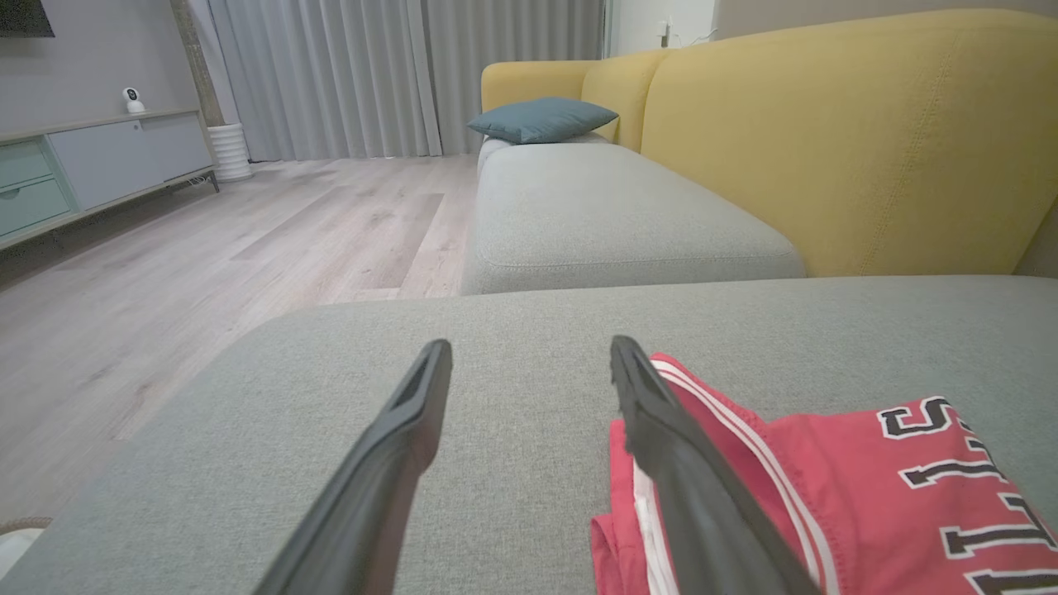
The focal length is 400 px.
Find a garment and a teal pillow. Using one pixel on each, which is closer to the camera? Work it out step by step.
Garment: at (902, 517), depth ≈ 17.1 cm
Teal pillow: at (549, 118), depth ≈ 159.7 cm
Depths: 17.1 < 159.7
Closer: garment
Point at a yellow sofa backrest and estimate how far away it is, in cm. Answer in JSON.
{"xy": [864, 126], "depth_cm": 57.3}
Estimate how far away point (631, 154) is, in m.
1.30
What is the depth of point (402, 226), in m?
1.83
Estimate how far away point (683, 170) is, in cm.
117.1
